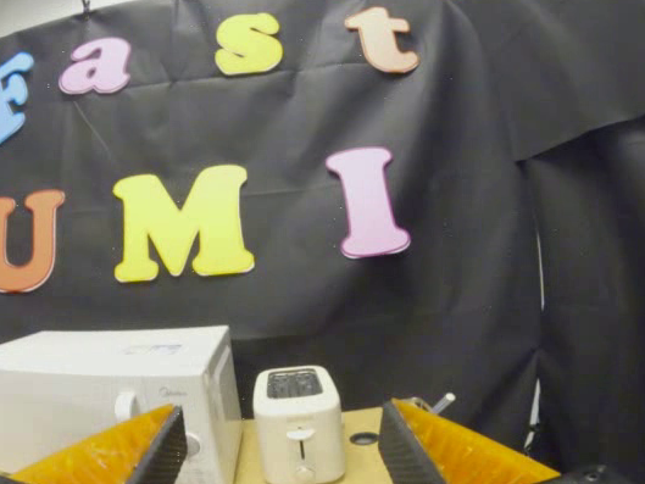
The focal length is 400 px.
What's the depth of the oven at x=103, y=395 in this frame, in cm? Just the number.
40.6
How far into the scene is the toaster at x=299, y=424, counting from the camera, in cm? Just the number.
48.0
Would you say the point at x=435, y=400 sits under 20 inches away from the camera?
No
